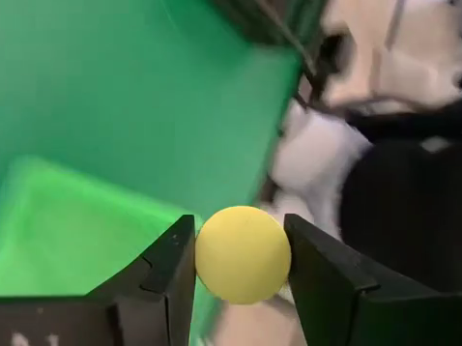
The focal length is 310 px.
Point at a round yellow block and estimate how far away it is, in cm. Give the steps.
Position in the image: (243, 252)
Edges: (243, 206), (243, 303)
Size in pixels = 303 − 206 = 97 px
Physical size ≈ 2.8 cm
Depth = focal length × physical size ÷ size in pixels = 310 × 2.8 ÷ 97 = 8.9 cm
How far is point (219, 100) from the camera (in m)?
0.27
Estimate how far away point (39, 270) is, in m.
0.19
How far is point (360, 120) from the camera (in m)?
0.61
